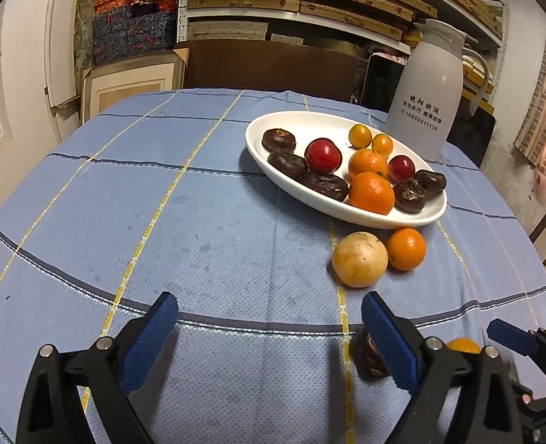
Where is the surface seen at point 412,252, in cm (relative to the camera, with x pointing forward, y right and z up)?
(16.5, 11.3, -2.4)

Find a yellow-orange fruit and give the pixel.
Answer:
(462, 345)

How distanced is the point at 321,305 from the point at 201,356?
8.6 cm

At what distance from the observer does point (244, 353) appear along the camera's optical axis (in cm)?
12.3

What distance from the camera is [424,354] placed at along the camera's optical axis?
61 millimetres

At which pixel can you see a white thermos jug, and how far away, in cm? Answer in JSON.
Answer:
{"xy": [431, 93], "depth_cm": 31.1}

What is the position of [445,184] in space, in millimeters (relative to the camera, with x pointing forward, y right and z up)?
(228, 210, 48)

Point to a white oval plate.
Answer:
(261, 153)

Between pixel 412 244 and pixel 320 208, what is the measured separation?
0.084 metres

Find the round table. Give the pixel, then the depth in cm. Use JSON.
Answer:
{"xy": [158, 216], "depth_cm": 19.4}

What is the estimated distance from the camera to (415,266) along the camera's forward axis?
0.552 feet

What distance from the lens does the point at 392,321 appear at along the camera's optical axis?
0.082 m

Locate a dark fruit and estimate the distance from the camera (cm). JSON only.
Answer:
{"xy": [366, 355], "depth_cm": 11.5}

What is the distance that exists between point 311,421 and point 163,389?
0.086 m

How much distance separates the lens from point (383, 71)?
0.888 metres

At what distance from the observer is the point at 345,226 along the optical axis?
0.213 metres

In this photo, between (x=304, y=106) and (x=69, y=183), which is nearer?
(x=69, y=183)

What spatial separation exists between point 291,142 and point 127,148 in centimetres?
22.9

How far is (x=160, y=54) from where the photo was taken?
0.836m

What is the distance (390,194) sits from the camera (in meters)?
0.194

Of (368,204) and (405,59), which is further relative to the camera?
(405,59)

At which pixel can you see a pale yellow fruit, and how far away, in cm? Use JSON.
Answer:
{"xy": [359, 259], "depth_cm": 15.1}
